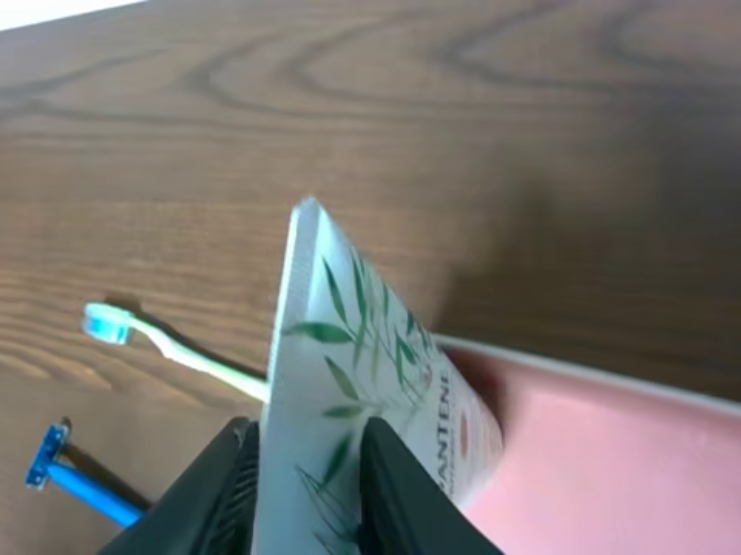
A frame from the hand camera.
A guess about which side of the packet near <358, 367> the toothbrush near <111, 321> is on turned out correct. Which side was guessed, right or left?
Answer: Left.
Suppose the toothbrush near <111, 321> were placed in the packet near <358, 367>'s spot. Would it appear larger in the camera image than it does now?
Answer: Yes.
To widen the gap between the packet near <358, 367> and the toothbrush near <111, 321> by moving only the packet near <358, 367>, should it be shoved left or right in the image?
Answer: Right.
